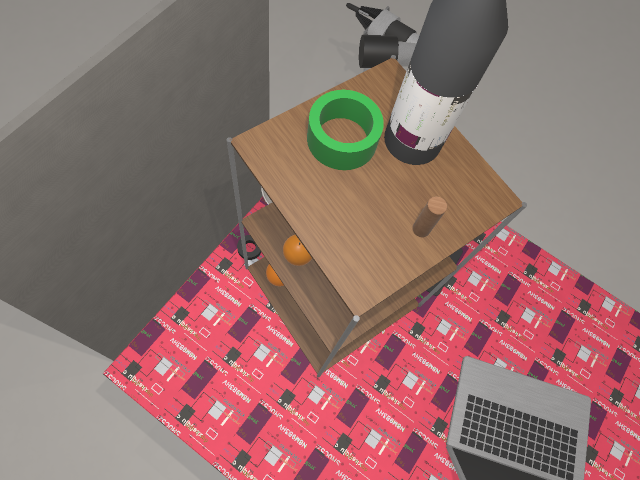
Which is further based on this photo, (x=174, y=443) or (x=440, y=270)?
(x=174, y=443)

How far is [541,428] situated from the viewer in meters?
1.15

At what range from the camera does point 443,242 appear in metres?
0.69

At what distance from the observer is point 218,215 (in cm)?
188.4

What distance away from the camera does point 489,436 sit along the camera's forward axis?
3.722ft

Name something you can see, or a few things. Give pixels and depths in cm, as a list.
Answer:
- cylinder [429, 216]: 63.7 cm

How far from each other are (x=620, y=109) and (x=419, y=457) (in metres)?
2.48

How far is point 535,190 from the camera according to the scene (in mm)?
2495

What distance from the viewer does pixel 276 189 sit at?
703 mm

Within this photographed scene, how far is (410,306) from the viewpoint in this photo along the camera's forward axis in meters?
1.24

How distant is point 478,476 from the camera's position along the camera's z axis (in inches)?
39.65

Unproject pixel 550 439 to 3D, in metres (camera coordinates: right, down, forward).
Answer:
(0.527, 0.456, 1.144)

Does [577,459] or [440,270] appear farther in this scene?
[577,459]

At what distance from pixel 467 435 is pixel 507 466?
0.337 ft

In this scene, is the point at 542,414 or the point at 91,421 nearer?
the point at 542,414

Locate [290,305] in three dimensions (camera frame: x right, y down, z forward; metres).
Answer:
(-0.072, 0.159, 1.215)

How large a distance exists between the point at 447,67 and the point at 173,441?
1810 millimetres

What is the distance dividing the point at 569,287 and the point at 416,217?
0.81m
